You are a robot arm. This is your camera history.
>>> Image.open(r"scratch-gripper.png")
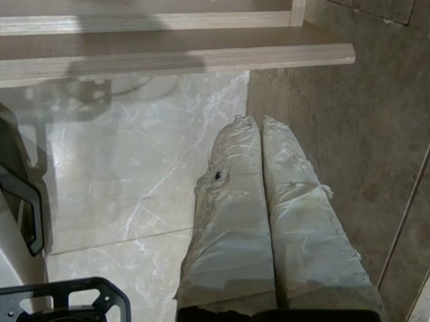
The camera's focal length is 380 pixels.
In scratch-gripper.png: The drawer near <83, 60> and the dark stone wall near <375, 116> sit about 36.8 cm from each other.
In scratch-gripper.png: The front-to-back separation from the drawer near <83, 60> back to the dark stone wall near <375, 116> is 16.1 cm.
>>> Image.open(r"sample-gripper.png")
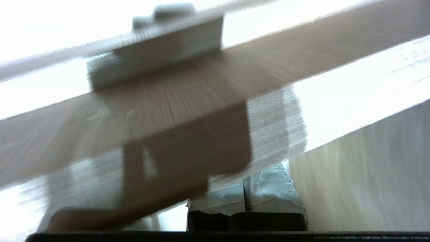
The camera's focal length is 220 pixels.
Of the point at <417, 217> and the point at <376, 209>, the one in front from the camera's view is the point at <417, 217>.
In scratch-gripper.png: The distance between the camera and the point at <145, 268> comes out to 111.6 cm.
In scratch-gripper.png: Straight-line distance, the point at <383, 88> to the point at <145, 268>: 87.0 cm.
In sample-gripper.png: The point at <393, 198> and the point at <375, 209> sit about 6.7 cm from each other.
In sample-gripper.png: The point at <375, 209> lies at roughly 42.0 cm from the camera.
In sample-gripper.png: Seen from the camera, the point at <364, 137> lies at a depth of 38.8 cm.
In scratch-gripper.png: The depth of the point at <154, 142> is 91.6 cm.
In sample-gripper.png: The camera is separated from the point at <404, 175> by 33.3 cm.
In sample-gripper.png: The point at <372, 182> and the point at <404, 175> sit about 7.7 cm from each other.
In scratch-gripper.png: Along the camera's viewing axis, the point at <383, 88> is 47.1 cm out.
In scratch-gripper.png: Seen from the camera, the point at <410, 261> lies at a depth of 46.8 cm.
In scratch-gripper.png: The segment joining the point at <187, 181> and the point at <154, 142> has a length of 15.2 cm.
